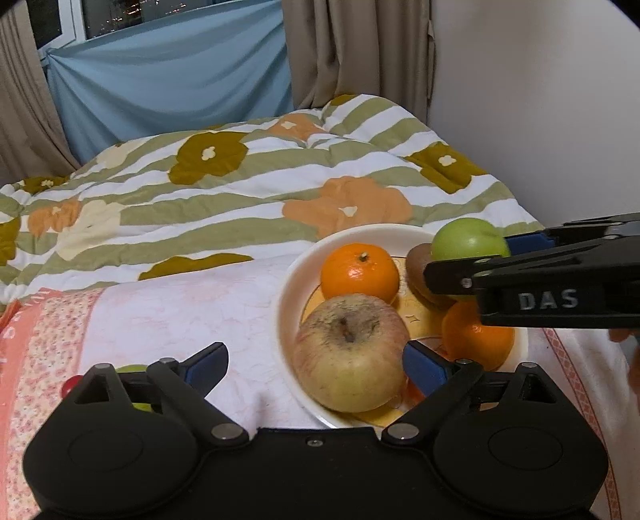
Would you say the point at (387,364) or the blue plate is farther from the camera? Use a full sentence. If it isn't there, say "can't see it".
can't see it
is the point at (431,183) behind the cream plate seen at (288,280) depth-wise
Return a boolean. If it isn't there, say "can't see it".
true
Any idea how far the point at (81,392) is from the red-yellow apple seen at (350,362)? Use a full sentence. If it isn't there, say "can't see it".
As the crow flies, the point at (81,392) to the red-yellow apple seen at (350,362) is 4.9 in.
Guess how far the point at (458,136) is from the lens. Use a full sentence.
The distance between the lens and the point at (458,136) is 41.9 in.
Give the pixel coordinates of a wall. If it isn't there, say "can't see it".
(540,100)
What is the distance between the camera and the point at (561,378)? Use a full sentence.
Measured from the camera, the point at (561,378) is 7.5 in away.
